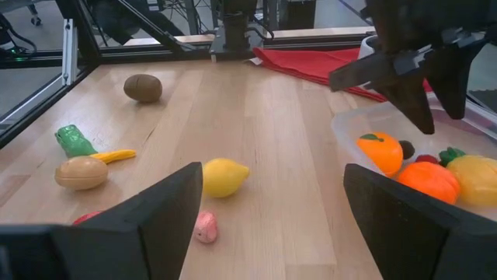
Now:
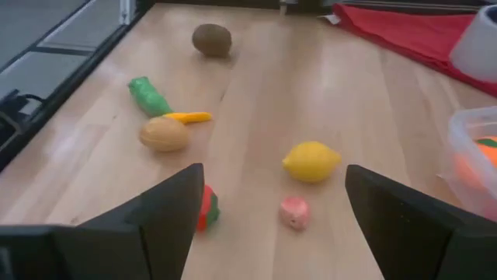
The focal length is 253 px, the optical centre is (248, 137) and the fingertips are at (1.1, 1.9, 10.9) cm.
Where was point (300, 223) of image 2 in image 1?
[206, 236]
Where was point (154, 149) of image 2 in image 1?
[73, 189]
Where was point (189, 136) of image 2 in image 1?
[109, 173]
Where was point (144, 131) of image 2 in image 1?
[59, 170]
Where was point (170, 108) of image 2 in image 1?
[94, 150]
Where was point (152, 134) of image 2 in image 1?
[67, 172]
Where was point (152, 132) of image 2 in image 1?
[67, 170]
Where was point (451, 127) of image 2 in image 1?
[333, 126]
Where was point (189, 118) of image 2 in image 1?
[113, 157]
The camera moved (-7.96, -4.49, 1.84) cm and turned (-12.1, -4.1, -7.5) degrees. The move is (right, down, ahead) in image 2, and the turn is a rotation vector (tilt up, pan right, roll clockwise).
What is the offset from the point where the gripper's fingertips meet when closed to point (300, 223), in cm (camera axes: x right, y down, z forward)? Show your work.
Match in image 1: (206, 236)
Lens distortion: small
Without the rotation = (206, 236) rotated by (12.1, 4.1, 7.5) degrees = (218, 173)
Disparity in x = 218 - 300 = -82 px
Pixels from centre = 218 - 248 = -30 px
Depth = (focal length * move right - pixels from centre * move ahead) / disparity = (253 * (-7.96) - (-30) * 1.84) / (-82) = (-2013.88 - (-55.2)) / (-82) = -1958.68 / (-82) = 23.9 cm
Right of the camera = (x - centre x) * depth / focal length = (300 - 248) * 23.9 / 253 = 4.9 cm
Down from the camera = (y - centre y) * depth / focal length = (223 - 137) * 23.9 / 253 = 8.1 cm
Offset = (right, down, depth) - fingertips = (4.9, 8.1, 23.9) - (1.1, 1.9, 10.9) = (3.8, 6.2, 13.0) cm
Would the fingertips close on that exact spot? no
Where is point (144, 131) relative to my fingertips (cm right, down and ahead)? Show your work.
Match in image 1: (59, 170)
Lens distortion: small
Without the rotation = (59, 170) rotated by (12.1, 4.1, 7.5) degrees = (86, 93)
Disparity in x = 86 - 144 = -58 px
Pixels from centre = 86 - 248 = -162 px
Depth = (focal length * move right - pixels from centre * move ahead) / disparity = (253 * (-7.96) - (-162) * 1.84) / (-58) = (-2013.88 - (-298.08)) / (-58) = -1715.8 / (-58) = 29.6 cm
Right of the camera = (x - centre x) * depth / focal length = (144 - 248) * 29.6 / 253 = -12.2 cm
Down from the camera = (y - centre y) * depth / focal length = (131 - 137) * 29.6 / 253 = -0.7 cm
Offset = (right, down, depth) - fingertips = (-12.2, -0.7, 29.6) - (1.1, 1.9, 10.9) = (-13.3, -2.6, 18.7) cm
Would the fingertips close on that exact spot? no
